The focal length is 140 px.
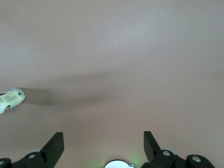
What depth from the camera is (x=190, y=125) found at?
2.194 feet

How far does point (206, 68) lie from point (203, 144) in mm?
396

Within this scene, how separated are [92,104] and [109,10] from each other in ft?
1.35

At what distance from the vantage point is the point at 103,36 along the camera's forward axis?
567 mm

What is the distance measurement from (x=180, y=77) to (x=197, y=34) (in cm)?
18.9

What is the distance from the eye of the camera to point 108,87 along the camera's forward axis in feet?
2.03

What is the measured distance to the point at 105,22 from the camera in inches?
21.83

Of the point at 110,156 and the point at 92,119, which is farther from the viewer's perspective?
the point at 110,156

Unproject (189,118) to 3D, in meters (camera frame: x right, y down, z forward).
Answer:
(0.382, 0.169, 0.659)

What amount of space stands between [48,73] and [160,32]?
51.0 cm

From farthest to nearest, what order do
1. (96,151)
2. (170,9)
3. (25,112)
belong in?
(96,151) → (25,112) → (170,9)

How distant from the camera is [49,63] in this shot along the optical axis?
590 millimetres

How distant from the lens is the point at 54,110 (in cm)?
64.0

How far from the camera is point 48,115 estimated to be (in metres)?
0.65

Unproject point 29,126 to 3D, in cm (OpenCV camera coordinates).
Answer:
(-40.0, 20.7, 65.9)

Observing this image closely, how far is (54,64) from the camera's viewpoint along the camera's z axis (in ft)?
1.94

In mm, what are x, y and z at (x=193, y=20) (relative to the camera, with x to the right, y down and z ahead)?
(338, -264, 555)

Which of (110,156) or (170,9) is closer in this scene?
(170,9)

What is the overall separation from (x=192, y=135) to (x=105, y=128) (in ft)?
1.46

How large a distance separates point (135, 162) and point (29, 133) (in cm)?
56.2

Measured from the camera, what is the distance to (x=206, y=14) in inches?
21.68

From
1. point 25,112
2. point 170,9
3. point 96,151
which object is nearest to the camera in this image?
point 170,9

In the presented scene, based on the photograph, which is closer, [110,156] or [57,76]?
[57,76]
